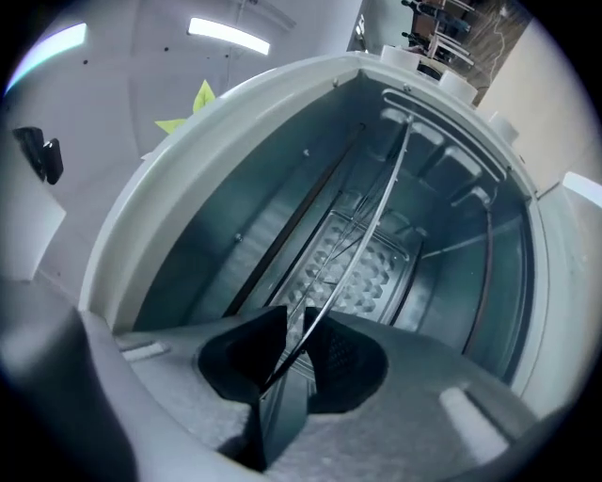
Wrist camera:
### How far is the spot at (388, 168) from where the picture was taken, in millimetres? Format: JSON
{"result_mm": 147}

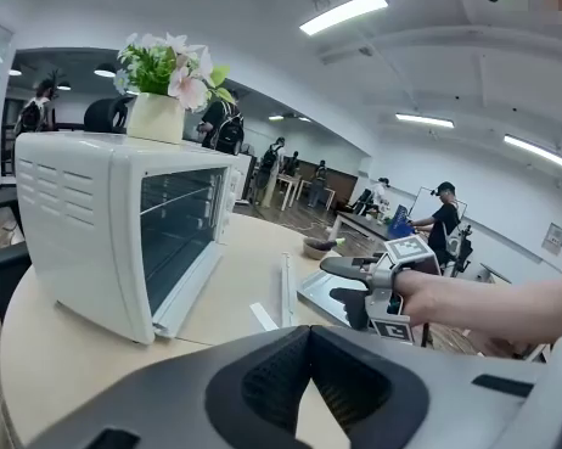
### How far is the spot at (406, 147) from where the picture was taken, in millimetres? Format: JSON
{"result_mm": 3959}

